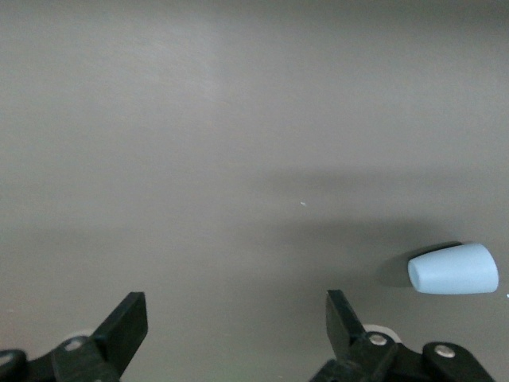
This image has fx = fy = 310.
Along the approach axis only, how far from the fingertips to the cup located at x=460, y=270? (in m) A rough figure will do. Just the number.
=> 0.30
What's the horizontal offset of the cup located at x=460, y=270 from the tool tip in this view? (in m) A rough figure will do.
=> right by 0.32
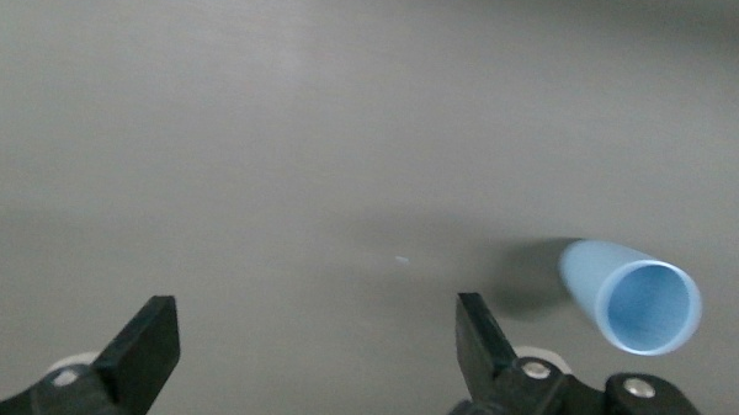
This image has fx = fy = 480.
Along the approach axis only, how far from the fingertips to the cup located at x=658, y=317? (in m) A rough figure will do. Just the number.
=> 0.25
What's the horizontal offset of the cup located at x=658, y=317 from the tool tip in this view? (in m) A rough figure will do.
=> right by 0.29
